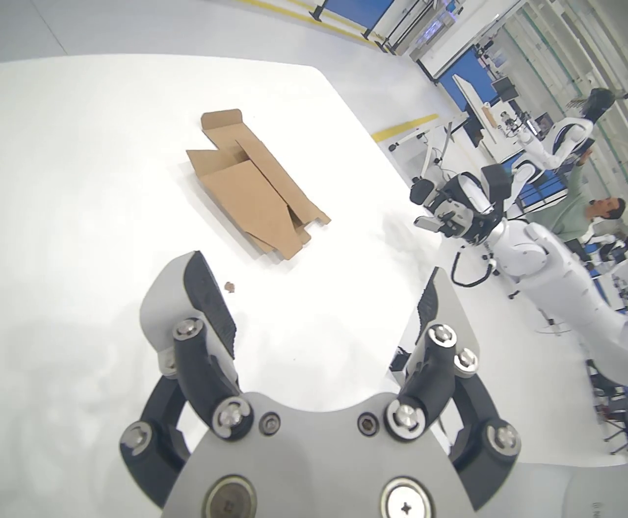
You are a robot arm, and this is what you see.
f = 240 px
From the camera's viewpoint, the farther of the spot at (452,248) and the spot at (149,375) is the spot at (452,248).
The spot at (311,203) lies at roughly 39 centimeters from the camera.
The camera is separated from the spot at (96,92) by 25 centimeters.
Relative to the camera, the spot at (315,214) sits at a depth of 37 centimeters.
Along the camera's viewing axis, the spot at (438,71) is 419 centimeters out.
